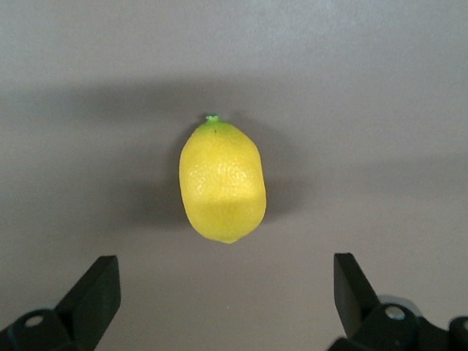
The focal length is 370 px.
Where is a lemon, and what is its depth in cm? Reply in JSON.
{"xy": [222, 180], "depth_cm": 23.9}
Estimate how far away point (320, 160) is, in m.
0.295
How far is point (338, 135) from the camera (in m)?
0.291
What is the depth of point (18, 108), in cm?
28.1
